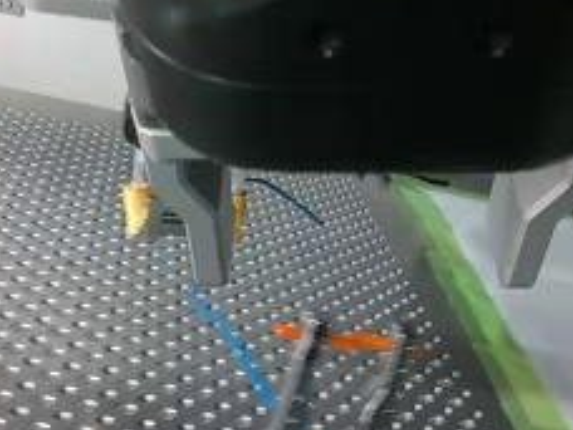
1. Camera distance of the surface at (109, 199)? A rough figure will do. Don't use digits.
sixty-one centimetres
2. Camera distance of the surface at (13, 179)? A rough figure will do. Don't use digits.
sixty centimetres
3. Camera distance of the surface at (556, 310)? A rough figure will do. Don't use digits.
sixty-five centimetres
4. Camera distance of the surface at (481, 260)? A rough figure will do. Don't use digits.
sixty-nine centimetres
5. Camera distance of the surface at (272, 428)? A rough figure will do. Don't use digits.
forty centimetres
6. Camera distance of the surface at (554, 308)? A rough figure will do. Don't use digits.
sixty-five centimetres
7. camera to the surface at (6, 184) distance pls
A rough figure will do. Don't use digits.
fifty-nine centimetres
